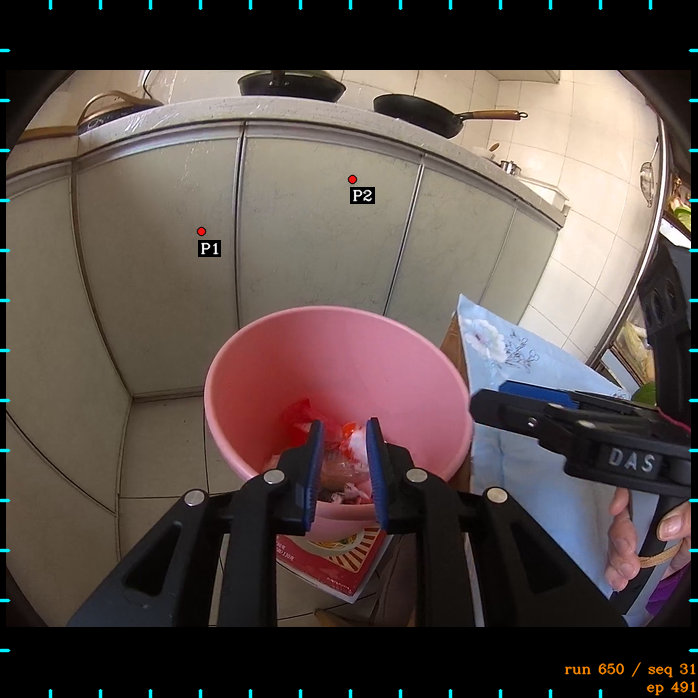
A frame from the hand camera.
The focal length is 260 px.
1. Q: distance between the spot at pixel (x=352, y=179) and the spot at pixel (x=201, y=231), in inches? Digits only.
12.8
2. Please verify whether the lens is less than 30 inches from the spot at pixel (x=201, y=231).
Yep
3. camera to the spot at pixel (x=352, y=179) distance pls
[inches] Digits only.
17.9
